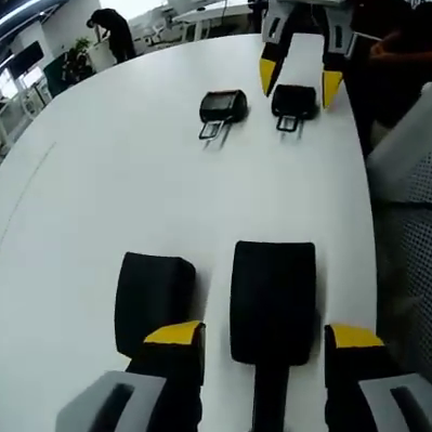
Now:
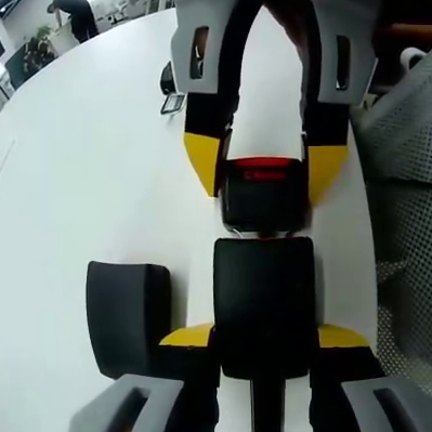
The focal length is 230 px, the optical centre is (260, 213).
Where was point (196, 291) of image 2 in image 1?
[217, 289]
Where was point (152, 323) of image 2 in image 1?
[174, 308]
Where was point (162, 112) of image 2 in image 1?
[200, 137]
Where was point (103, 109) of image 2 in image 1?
[143, 128]
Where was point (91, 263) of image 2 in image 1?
[127, 254]
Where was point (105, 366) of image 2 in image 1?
[123, 345]
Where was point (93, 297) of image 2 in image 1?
[124, 282]
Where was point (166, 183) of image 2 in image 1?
[199, 196]
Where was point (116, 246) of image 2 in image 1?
[149, 245]
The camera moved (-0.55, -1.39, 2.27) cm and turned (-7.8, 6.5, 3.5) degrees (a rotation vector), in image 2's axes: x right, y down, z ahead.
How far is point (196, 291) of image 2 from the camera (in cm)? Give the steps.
Same point in image 1: (217, 289)
Lens distortion: too large to triangulate
Depth ≈ 13.2 cm
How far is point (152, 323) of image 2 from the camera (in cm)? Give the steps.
Same point in image 1: (174, 308)
Lens distortion: too large to triangulate
Depth ≈ 10.1 cm
